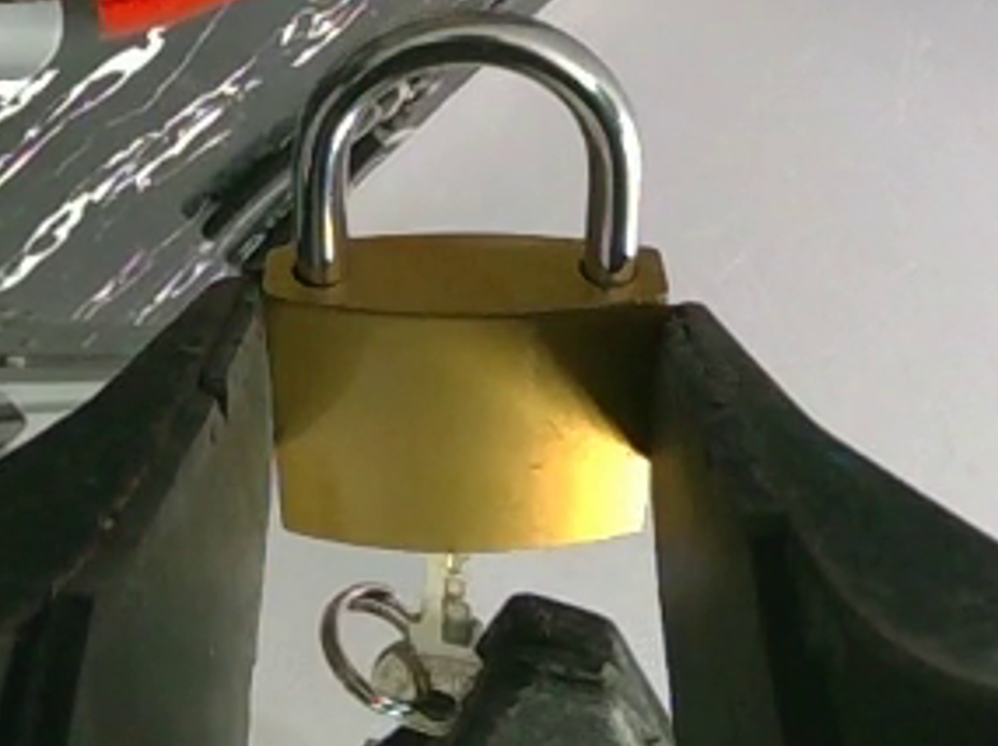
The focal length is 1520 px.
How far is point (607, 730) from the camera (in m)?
0.160
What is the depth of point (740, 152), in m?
0.768
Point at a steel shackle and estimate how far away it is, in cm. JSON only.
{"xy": [474, 40], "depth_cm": 13.4}
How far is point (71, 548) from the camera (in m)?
0.085
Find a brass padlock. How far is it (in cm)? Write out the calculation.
Pixel: (453, 344)
Edges: (264, 283), (663, 283)
Apparent size = 663 − 264 = 399 px
Physical size ≈ 3.7 cm
Distance from the camera = focal length × physical size ÷ apparent size = 1520 × 3.7 ÷ 399 = 14.1 cm
